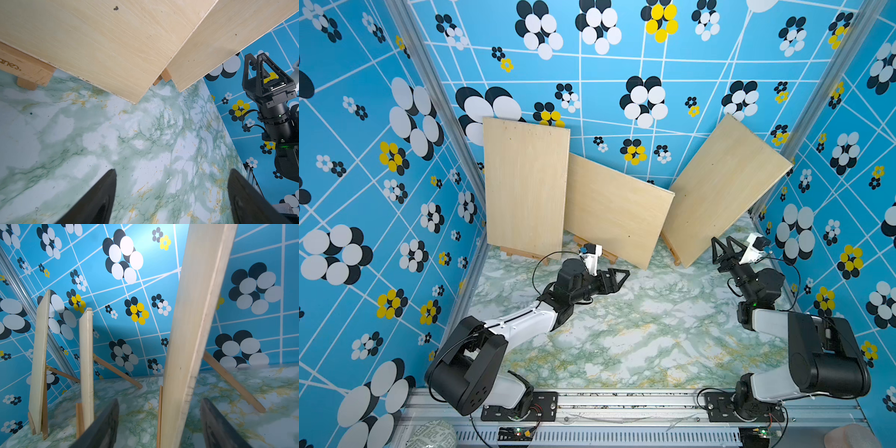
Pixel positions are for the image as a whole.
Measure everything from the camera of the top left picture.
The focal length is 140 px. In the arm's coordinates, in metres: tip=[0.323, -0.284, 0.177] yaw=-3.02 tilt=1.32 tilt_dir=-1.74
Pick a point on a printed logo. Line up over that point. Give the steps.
Printed logo: pixel (1, 59)
Where the gripper would land: (75, 202)
Error right in the picture ≈ -0.131 m
Error up in the picture ≈ 0.100 m
Picture right, in the arm's axes = (cos(yaw), sin(yaw)) = (cos(-3.02), sin(-3.02)) = (-0.993, -0.121)
Picture up, in the arm's axes = (-sin(yaw), cos(yaw)) = (0.121, -0.993)
Move = error right × picture right + error up × picture up = -0.131 × (-0.993, -0.121) + 0.100 × (0.121, -0.993) = (0.142, -0.083) m
Target = tip + move = (0.323, -0.284) + (0.142, -0.083) = (0.465, -0.367) m
Length of the move = √(0.142² + (-0.083)²) = 0.164 m
Lined up before the move (within 0.02 m)? 0.164 ≥ 0.02, so no
